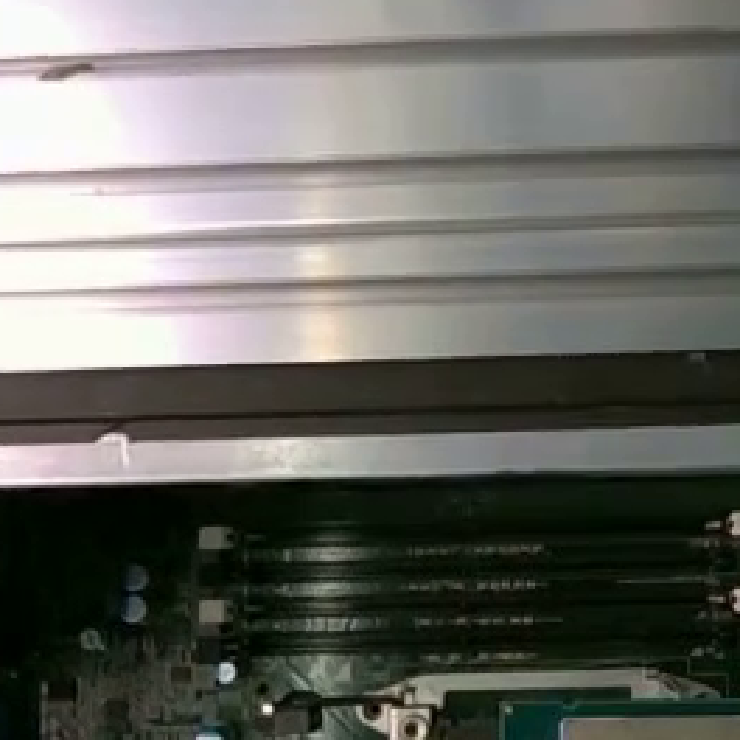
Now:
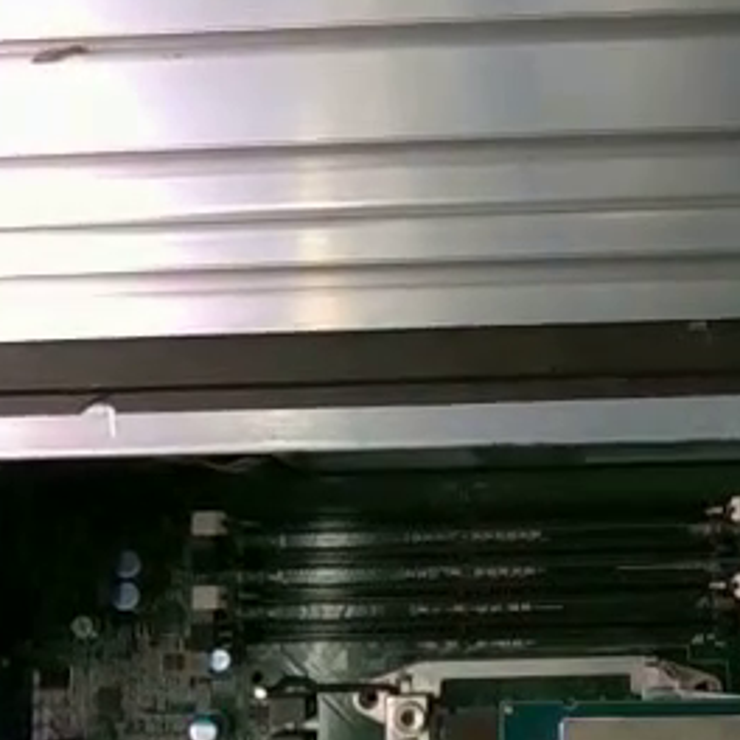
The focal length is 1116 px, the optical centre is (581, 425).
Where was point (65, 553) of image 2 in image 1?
[73, 566]
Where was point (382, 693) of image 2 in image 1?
[386, 705]
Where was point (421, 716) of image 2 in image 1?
[425, 727]
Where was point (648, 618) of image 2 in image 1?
[648, 631]
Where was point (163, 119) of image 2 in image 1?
[168, 136]
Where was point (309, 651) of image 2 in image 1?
[314, 663]
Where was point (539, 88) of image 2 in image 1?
[540, 105]
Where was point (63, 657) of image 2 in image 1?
[70, 669]
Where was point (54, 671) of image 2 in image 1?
[62, 683]
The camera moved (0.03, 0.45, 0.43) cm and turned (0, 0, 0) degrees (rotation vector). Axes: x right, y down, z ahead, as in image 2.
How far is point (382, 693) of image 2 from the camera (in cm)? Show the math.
Same point in image 1: (386, 705)
Lens distortion: small
With the camera's turn undone = (386, 705) rotated by (0, 0, 0) degrees = (386, 705)
Disparity in y = 705 - 693 = 12 px
Pixels from centre = 705 - 425 = 280 px
Depth = (focal length * move down - pixels from centre * move ahead) / disparity = (1116 * 0.45 - 280 * 0.43) / 12 = (502.2 - 120.4) / 12 = 381.8 / 12 = 31.8 cm
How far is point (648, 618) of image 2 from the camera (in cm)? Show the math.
Same point in image 1: (648, 631)
Lens distortion: small
With the camera's turn undone = (648, 631) rotated by (0, 0, 0) degrees = (648, 631)
Disparity in y = 631 - 618 = 13 px
Pixels from centre = 631 - 425 = 206 px
Depth = (focal length * move down - pixels from centre * move ahead) / disparity = (1116 * 0.45 - 206 * 0.43) / 13 = (502.2 - 88.58) / 13 = 413.62 / 13 = 31.8 cm
